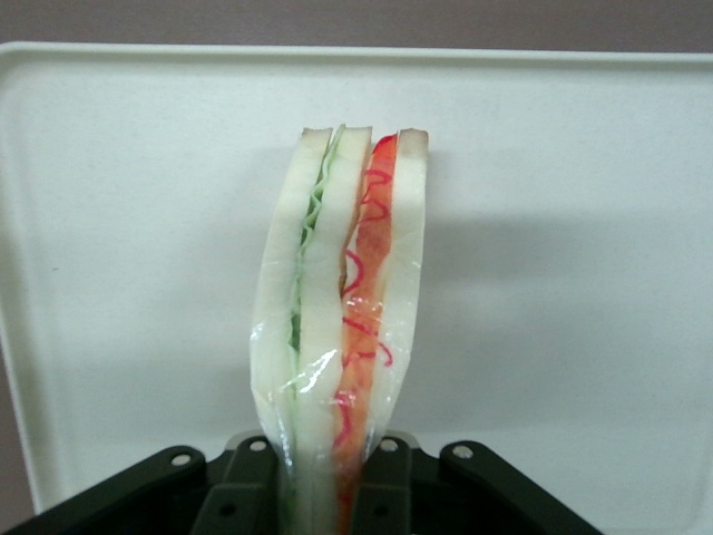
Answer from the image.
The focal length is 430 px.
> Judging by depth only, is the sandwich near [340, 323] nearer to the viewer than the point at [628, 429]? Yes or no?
yes
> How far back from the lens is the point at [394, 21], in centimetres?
18.4
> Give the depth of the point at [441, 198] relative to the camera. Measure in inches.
7.9
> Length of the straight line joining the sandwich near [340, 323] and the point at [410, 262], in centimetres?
2.7
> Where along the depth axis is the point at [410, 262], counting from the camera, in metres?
0.126
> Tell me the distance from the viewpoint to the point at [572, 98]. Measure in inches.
7.5
